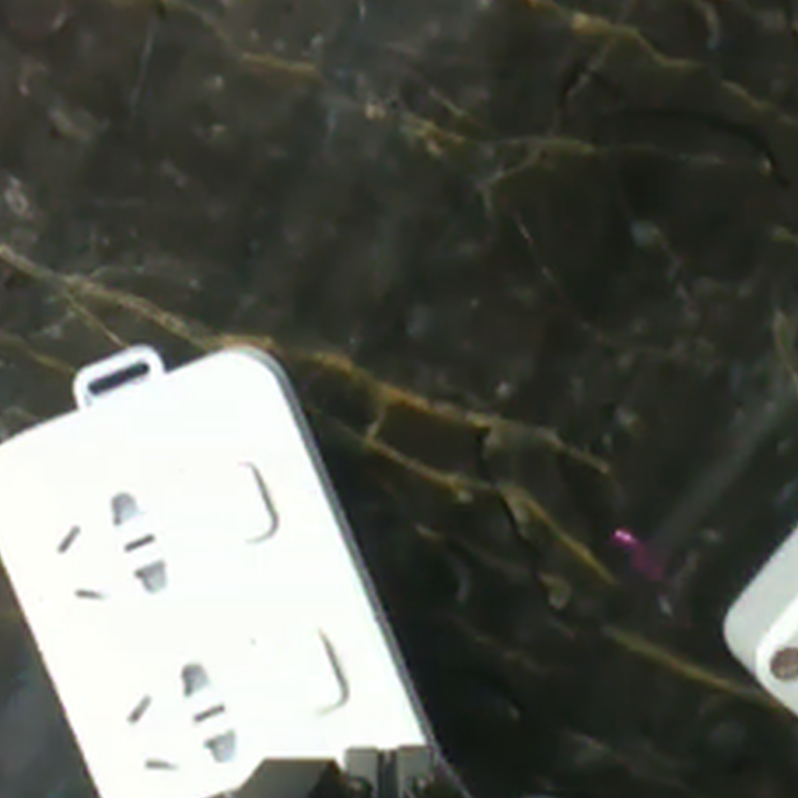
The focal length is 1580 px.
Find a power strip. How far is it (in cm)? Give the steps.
Location: (190, 617)
Edge pixels: (36, 644), (341, 522)
Apparent span = √((341 − 36)² + (644 − 522)²) = 328 px
Physical span ≈ 7.4 cm
Distance = focal length × physical span / apparent span = 1580 × 7.4 / 328 = 35.6 cm
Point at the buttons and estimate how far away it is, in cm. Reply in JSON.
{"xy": [334, 670], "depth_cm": 35.8}
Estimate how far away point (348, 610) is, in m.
0.359
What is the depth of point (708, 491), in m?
0.386
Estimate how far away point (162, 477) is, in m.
0.355
